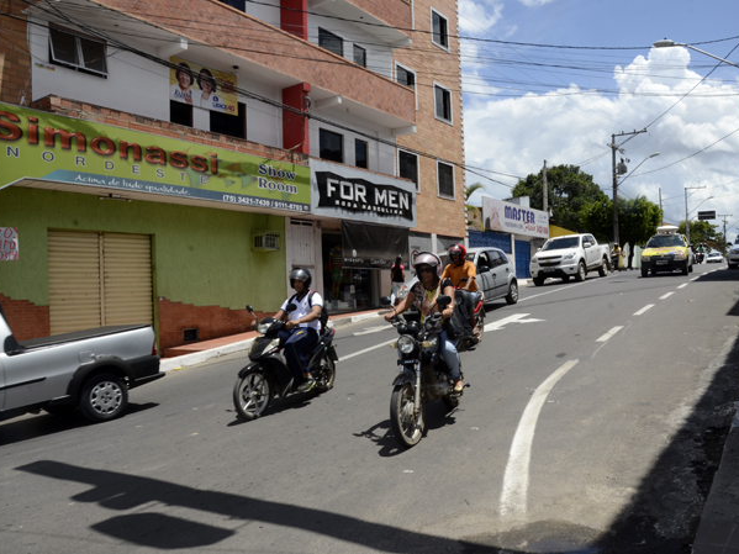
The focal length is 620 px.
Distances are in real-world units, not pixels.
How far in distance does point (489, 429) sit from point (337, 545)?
2.62 meters

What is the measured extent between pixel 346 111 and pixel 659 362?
14836mm

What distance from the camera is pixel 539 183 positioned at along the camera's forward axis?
5845 cm

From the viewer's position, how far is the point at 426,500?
438cm

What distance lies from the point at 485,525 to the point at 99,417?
5642mm

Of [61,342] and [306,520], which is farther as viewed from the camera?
[61,342]

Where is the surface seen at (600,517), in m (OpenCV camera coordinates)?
(1.48, 1.55, 3.95)

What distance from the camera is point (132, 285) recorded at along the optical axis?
14170 millimetres

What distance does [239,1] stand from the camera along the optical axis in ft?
57.0

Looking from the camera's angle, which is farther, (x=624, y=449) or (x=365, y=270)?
(x=365, y=270)

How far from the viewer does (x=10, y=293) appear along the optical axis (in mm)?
11701

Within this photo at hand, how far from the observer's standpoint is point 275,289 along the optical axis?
17875mm

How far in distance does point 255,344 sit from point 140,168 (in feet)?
23.9

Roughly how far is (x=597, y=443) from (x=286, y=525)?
2.86 metres

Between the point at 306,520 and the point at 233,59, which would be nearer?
the point at 306,520

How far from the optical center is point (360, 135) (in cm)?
1983

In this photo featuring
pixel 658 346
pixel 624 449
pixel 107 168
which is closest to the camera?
pixel 624 449

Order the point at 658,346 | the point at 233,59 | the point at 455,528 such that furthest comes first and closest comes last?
the point at 233,59 > the point at 658,346 > the point at 455,528

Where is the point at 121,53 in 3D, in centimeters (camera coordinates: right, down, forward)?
(-568, -512, 1421)

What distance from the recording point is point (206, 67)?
53.6ft

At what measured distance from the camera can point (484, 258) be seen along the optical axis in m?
15.8

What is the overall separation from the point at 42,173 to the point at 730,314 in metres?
13.5

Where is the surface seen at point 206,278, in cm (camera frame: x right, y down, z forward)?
(-413, 3, 1572)
